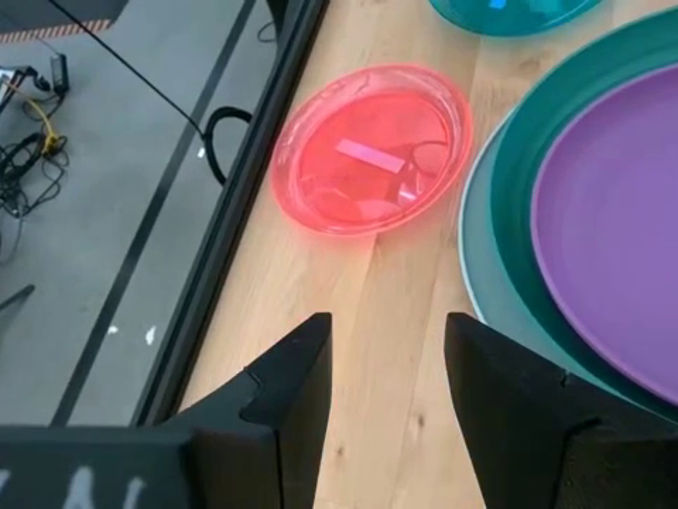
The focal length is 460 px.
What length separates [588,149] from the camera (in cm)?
25.3

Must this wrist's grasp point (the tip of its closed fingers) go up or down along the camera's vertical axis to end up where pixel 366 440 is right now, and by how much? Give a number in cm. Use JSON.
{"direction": "down", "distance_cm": 8.7}

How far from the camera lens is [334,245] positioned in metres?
0.333

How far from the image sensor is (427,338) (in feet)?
0.905

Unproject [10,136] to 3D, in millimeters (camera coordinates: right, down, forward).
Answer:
(-1805, -648, 2552)

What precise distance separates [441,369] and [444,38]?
0.277 meters

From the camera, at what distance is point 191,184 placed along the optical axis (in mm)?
1827

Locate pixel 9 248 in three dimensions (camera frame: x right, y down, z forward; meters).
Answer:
(-1.499, -0.028, 2.106)

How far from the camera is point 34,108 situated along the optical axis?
257.2cm

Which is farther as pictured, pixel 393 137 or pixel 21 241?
pixel 21 241

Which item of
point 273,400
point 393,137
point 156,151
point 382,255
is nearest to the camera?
point 273,400

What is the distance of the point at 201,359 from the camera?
32.8 cm

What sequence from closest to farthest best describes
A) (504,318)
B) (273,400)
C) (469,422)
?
(273,400) < (469,422) < (504,318)

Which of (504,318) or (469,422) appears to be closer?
(469,422)

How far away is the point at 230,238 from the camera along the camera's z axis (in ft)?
1.180

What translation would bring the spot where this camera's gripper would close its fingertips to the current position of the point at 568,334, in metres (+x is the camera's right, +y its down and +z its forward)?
(0.099, 0.019, 0.110)

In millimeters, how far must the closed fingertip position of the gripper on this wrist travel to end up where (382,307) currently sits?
189

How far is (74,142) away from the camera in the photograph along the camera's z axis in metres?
2.314

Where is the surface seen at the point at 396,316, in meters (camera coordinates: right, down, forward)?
(0.037, 0.039, 0.291)

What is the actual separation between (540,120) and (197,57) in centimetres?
232.5

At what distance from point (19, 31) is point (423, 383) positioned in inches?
157.07

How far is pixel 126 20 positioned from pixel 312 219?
297.9cm

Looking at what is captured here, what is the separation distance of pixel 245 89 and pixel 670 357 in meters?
2.038

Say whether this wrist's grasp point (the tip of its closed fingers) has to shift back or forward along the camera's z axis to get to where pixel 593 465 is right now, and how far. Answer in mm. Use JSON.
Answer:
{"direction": "back", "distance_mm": 56}

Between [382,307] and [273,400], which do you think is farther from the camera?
[382,307]

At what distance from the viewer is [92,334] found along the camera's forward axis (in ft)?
5.432

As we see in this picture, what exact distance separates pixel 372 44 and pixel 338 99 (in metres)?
0.072
